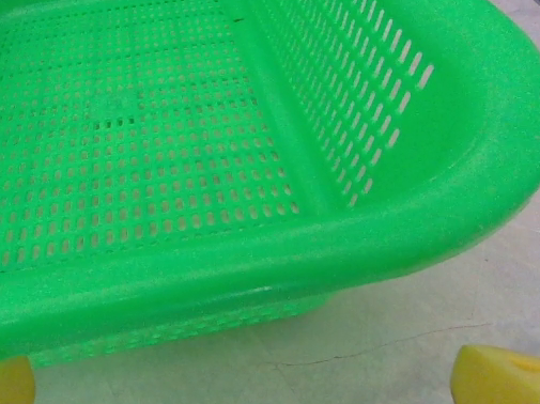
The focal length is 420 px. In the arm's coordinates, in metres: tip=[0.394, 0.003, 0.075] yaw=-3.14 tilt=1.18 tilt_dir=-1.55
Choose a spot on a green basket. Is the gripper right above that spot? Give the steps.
Green basket: at (157, 146)
Where the gripper would land: (241, 370)
Offset right in the image ≈ -0.047 m
Offset up in the image ≈ 0.144 m
Image right, in the arm's axes = (cos(yaw), sin(yaw)) = (cos(-3.14), sin(-3.14)) = (-1.000, -0.002)
Image up, in the arm's axes = (-sin(yaw), cos(yaw)) = (0.002, -1.000)
Move = offset right × image right + offset up × image up = -0.047 × (-1.000, -0.002) + 0.144 × (0.002, -1.000) = (0.047, -0.144) m
Target = tip + move = (0.394, 0.003) + (0.047, -0.144) = (0.441, -0.141) m
Distance to move = √(0.047² + (-0.144)²) = 0.151 m
Lined up (within 0.02 m)? 0.151 ≥ 0.02, so no
